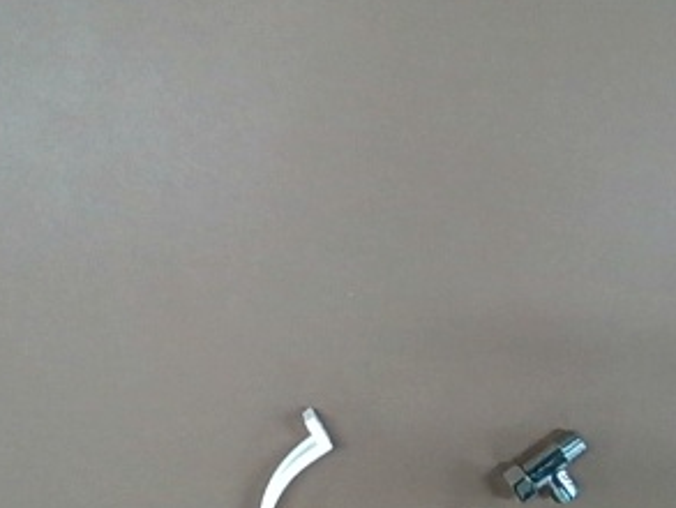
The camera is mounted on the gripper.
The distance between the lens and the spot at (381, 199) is 60.7 cm.
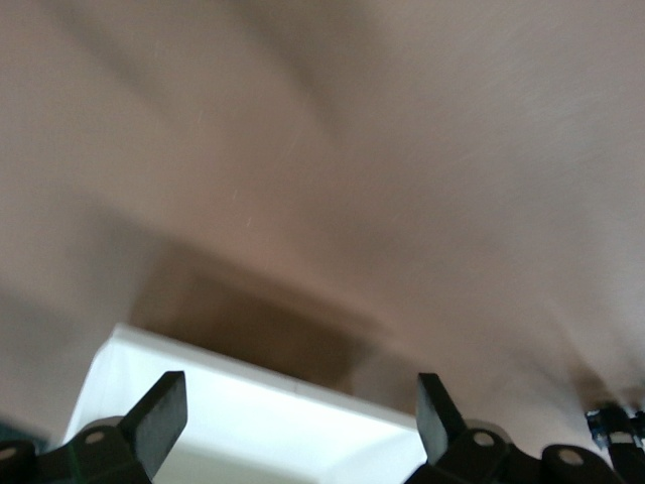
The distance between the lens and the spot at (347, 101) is 22.5 cm.
